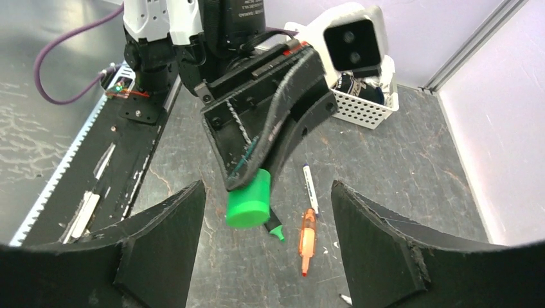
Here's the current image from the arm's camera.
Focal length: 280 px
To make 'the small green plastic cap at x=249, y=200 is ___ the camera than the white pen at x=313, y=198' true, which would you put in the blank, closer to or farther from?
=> closer to
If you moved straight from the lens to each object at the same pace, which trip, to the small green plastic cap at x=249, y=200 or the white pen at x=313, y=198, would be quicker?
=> the small green plastic cap
